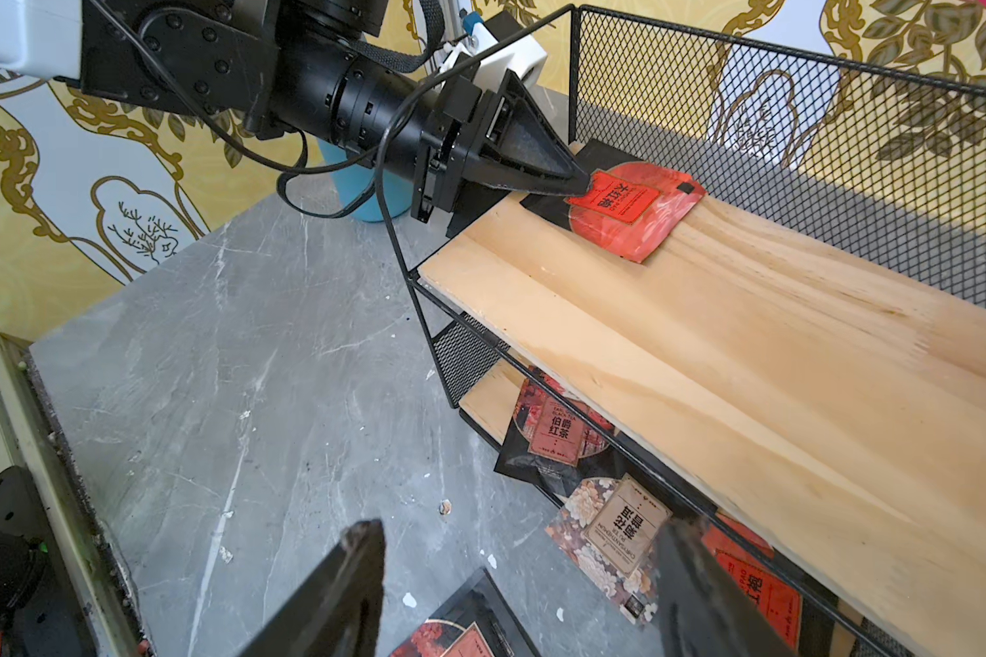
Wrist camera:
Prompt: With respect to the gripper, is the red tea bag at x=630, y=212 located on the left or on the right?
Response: right

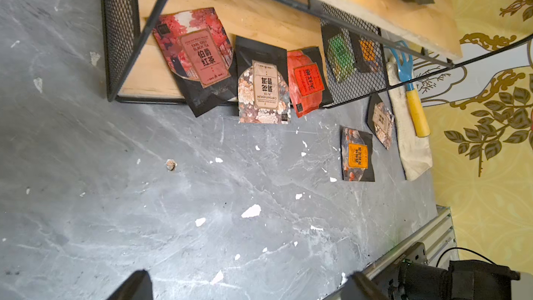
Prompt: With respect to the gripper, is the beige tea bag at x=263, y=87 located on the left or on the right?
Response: right

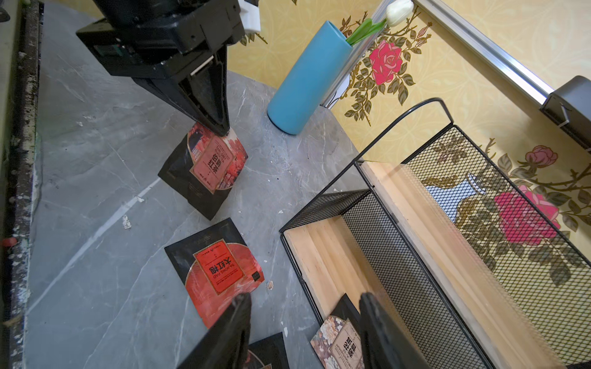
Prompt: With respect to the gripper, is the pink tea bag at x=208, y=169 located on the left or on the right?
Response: left

